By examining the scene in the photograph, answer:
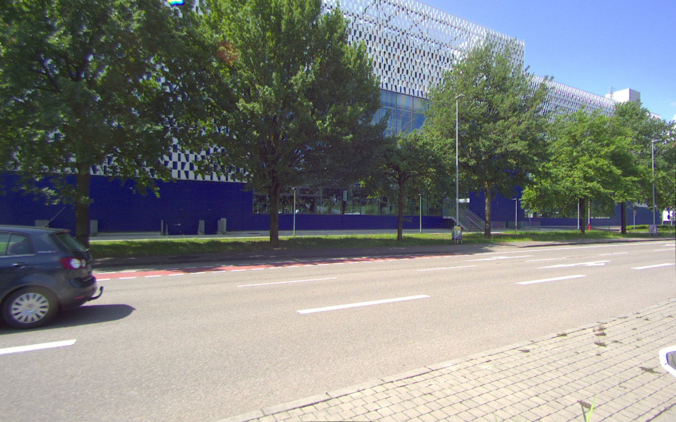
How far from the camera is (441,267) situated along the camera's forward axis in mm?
11743

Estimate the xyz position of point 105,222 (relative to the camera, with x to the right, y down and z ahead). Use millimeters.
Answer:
(-20080, 711, 29614)

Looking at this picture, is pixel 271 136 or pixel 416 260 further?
pixel 271 136

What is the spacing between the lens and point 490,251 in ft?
59.4

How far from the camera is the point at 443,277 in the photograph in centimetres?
946

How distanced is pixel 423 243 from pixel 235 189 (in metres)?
20.3

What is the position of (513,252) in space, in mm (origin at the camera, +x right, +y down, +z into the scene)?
(8884, 1923, 17758)

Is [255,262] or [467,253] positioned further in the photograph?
[467,253]

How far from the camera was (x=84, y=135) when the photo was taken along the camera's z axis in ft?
45.7

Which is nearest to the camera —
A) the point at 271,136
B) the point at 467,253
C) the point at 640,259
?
the point at 640,259

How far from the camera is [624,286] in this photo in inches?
310

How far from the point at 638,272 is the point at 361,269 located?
817cm

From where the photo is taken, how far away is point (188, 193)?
3266 cm

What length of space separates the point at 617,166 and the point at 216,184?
4212 centimetres

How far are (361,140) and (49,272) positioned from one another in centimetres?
2008

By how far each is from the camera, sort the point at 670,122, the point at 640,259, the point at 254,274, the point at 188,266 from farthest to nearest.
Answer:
the point at 670,122 → the point at 640,259 → the point at 188,266 → the point at 254,274

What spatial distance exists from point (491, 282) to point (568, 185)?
33603 mm

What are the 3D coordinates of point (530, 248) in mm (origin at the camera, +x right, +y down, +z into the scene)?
(11150, 1946, 20332)

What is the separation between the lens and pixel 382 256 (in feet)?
54.5

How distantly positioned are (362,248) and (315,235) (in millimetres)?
8706

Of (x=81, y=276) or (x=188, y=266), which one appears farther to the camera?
(x=188, y=266)

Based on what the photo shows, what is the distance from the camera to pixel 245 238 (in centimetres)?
2509

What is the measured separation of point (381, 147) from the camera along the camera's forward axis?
24529mm
